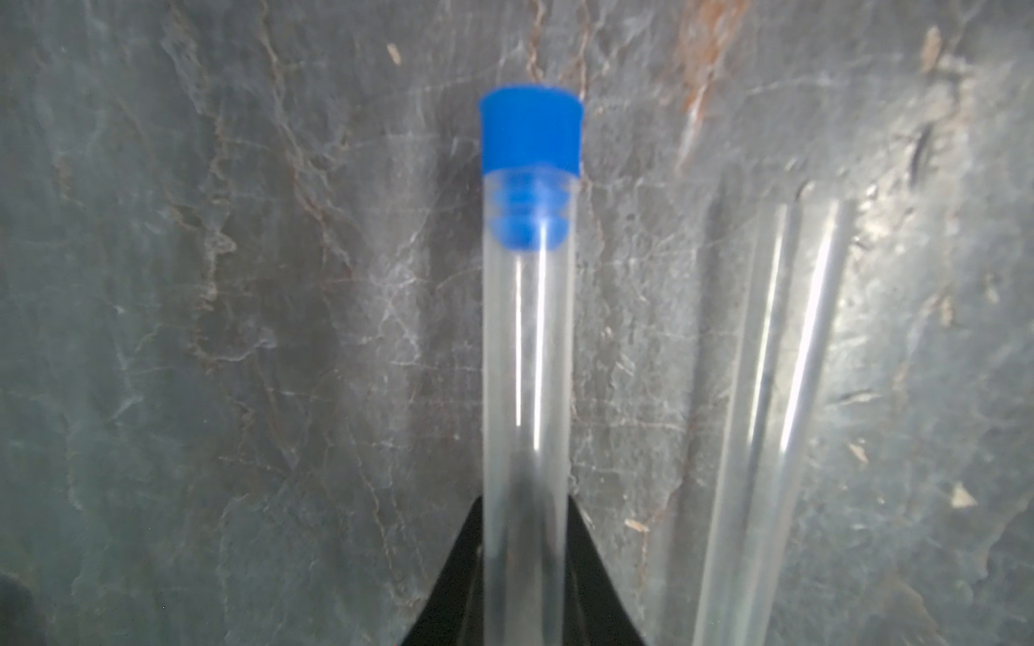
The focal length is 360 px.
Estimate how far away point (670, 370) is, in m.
0.084
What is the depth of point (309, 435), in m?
0.102
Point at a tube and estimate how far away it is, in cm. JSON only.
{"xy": [762, 445], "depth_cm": 8.4}
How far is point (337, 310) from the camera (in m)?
0.092
